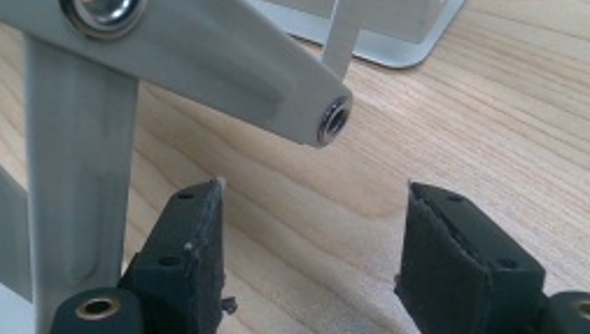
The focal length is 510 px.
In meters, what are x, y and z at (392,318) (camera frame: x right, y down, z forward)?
(0.024, 0.038, 0.124)

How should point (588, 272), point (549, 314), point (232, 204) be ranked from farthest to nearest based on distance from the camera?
point (232, 204), point (588, 272), point (549, 314)

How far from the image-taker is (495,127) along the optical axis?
0.153 m

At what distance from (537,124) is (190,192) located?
0.107 meters

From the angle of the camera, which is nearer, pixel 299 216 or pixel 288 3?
pixel 299 216

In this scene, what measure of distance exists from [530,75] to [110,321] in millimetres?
147

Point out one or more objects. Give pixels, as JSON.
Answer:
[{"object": "riveted link", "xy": [164, 8]}, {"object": "upright slat", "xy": [75, 162]}]

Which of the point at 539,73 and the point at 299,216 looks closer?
the point at 299,216

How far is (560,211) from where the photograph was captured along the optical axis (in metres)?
0.136

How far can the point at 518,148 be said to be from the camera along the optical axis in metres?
0.148

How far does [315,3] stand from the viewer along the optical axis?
0.183 meters

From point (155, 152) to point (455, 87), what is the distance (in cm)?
9.7

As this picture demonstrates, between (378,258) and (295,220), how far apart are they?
2.5 centimetres

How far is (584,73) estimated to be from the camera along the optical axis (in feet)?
0.529

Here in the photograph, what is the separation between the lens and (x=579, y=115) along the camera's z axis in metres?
0.153

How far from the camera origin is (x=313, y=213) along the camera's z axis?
0.143m

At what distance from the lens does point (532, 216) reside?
0.446 feet

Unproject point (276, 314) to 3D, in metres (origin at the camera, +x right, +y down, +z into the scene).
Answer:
(-0.005, 0.038, 0.127)
